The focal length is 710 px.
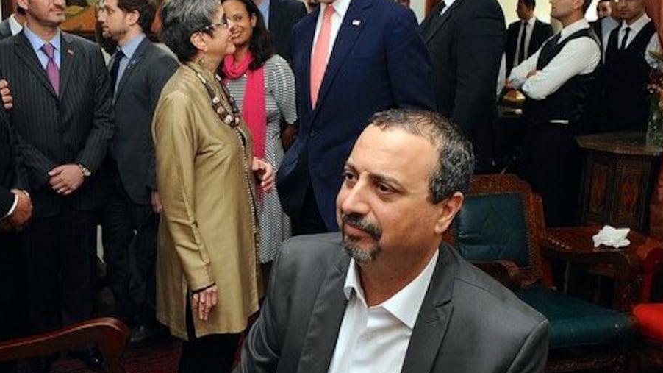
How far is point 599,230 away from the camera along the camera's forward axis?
3441 millimetres

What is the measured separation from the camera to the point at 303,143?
2494 mm

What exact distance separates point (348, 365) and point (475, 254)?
5.78ft

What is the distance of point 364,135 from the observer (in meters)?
1.40

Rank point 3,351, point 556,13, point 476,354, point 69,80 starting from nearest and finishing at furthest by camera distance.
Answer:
1. point 476,354
2. point 3,351
3. point 69,80
4. point 556,13

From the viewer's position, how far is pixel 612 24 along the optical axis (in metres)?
6.06

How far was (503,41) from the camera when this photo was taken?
3.22m

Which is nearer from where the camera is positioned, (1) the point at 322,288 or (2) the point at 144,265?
(1) the point at 322,288

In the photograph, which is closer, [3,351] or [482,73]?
[3,351]

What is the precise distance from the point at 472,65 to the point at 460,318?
1988mm

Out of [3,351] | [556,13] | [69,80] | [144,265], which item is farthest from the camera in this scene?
[556,13]

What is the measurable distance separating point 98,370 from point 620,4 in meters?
3.79

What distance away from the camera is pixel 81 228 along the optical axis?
3039mm

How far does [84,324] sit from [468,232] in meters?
1.73

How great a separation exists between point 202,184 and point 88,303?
50.8 inches

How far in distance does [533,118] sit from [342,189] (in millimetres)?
3045

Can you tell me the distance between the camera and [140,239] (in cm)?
340

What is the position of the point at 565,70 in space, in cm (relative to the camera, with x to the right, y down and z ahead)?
(129, -64, 396)

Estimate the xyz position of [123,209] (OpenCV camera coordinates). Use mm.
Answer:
(-999, 110, 3394)

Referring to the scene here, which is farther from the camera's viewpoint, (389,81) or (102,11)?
(102,11)

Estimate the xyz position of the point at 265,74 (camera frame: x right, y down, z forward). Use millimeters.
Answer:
(-297, -504, 3190)

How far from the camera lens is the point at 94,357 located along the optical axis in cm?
315

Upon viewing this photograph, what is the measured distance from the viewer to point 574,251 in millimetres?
3131
